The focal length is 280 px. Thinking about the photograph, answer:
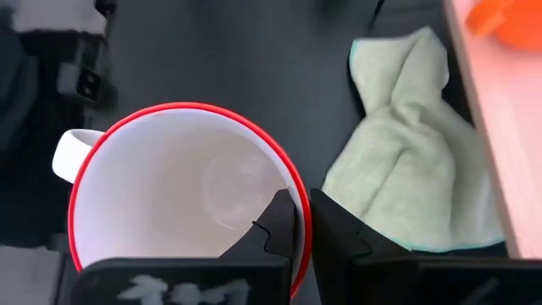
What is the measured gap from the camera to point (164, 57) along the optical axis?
0.417m

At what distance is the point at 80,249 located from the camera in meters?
0.100

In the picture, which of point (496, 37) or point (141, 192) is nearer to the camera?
point (141, 192)

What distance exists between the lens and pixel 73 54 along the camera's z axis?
0.428m

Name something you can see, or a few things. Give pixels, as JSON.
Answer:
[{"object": "handle", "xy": [72, 154]}]

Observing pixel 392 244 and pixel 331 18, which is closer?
pixel 392 244

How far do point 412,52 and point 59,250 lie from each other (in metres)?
0.533

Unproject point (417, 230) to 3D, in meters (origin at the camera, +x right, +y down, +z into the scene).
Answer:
(0.169, 0.088, 0.316)

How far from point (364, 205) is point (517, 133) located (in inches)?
6.75

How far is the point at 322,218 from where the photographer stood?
0.078m

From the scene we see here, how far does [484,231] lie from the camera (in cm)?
32.2

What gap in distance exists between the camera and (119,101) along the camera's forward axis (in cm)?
41.0

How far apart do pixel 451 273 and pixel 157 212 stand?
124 millimetres

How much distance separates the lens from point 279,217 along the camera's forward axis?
78 millimetres

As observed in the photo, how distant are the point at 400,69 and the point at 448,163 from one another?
0.421 ft

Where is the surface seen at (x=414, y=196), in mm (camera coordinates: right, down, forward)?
(163, 49, 312)

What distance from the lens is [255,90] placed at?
39.7 centimetres

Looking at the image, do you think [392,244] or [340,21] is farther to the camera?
[340,21]
